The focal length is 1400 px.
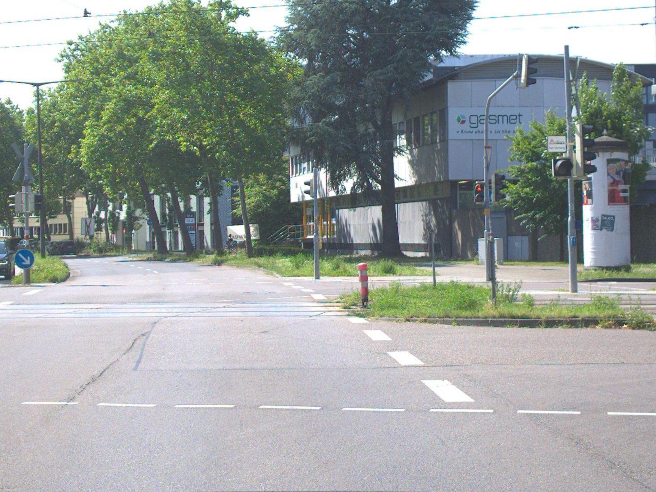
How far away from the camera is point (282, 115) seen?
67119 millimetres

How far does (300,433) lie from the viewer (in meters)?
10.3

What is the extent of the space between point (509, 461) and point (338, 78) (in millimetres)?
56756

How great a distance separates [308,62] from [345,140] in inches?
166

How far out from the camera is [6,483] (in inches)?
328

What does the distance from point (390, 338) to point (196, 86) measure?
149ft

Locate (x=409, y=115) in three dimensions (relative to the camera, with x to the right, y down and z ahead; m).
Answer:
(4.41, -7.00, 75.61)

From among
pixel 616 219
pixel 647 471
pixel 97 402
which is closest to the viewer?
pixel 647 471

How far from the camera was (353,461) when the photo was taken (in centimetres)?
896

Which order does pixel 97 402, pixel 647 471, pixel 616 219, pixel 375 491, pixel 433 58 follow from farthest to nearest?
1. pixel 433 58
2. pixel 616 219
3. pixel 97 402
4. pixel 647 471
5. pixel 375 491

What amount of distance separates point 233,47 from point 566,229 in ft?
55.6

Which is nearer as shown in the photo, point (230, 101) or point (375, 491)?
point (375, 491)

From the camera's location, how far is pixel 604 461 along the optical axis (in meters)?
9.09

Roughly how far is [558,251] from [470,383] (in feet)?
158

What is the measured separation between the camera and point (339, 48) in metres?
65.9

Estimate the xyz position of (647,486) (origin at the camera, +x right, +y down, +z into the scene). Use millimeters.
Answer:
(1862, 1395, 8223)

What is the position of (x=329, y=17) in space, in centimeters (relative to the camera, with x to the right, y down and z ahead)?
(5, -1064, 6594)

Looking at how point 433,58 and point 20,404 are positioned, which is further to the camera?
point 433,58

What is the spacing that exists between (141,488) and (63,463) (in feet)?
3.51

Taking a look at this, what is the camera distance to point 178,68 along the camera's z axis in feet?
206

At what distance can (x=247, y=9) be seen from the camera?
63.5m

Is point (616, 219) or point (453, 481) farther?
point (616, 219)

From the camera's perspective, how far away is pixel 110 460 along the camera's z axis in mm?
9135
